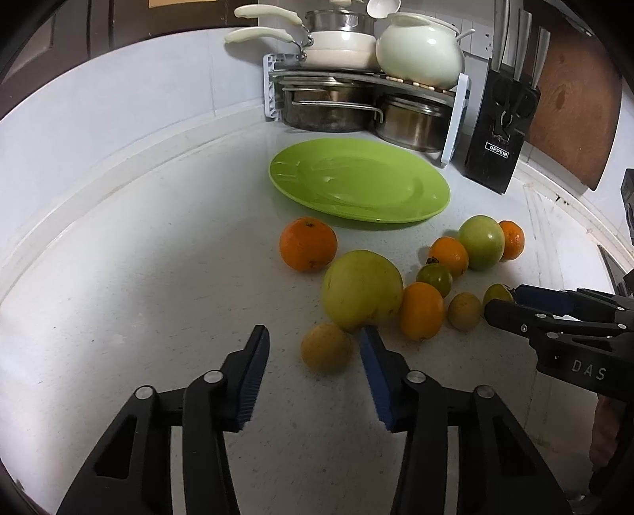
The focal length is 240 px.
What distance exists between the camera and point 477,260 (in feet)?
0.59

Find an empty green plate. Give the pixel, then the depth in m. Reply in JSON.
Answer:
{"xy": [358, 180], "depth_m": 0.281}

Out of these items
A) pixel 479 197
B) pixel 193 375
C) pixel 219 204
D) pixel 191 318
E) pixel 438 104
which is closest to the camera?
pixel 193 375

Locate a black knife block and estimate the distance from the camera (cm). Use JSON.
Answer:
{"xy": [501, 126], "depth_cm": 24.4}

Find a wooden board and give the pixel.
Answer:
(570, 111)

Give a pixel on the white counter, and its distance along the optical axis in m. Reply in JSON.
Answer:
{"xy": [138, 277], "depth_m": 0.178}

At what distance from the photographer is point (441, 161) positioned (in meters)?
0.33

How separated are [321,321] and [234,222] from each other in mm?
134

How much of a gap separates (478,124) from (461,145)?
0.600 feet

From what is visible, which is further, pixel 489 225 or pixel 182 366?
pixel 489 225

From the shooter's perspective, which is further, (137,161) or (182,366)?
(137,161)

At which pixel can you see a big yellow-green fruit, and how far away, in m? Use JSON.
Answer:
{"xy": [361, 290], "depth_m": 0.125}

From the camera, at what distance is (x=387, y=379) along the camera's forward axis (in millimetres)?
75

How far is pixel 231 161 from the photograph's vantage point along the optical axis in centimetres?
33.0

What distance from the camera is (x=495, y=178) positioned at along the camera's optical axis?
298 mm

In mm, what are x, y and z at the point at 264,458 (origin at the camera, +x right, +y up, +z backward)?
(-27, -101, -100)

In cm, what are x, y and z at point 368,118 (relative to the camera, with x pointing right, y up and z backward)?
(11.4, 31.5, -43.3)

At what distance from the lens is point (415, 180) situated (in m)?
0.28

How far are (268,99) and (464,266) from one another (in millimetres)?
507

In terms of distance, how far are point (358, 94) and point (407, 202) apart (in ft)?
0.94

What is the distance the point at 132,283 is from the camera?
0.17m

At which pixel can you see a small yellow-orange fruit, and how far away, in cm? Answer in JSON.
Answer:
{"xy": [325, 348], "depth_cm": 12.5}

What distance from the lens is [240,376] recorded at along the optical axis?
0.08 m
